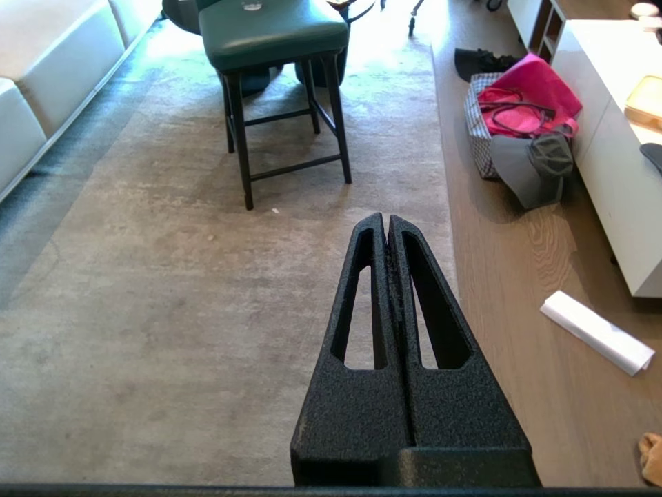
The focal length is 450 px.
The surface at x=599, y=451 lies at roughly 1.06 m from the camera.
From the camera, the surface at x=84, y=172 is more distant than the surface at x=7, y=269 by 0.35 m.
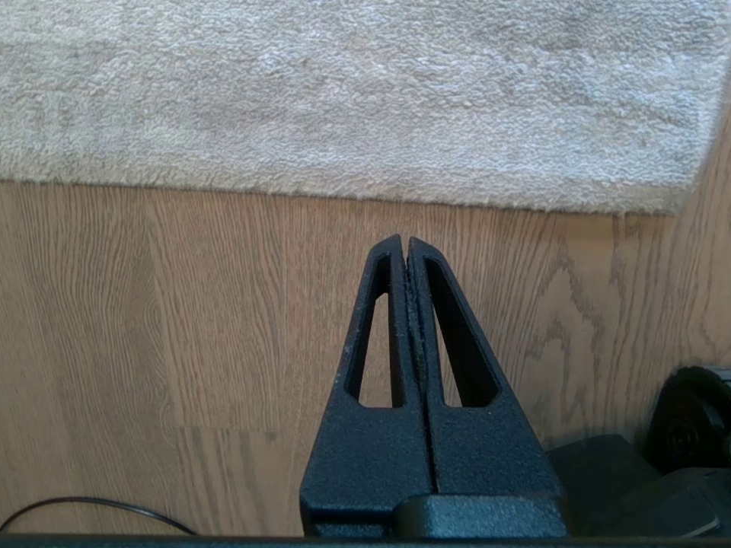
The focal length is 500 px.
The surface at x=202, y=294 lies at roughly 0.50 m from the camera.
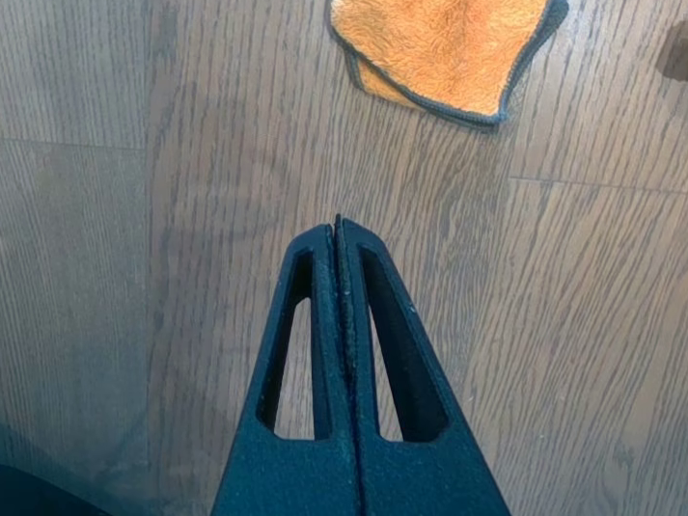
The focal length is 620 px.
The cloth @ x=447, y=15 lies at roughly 0.38 m from the camera.
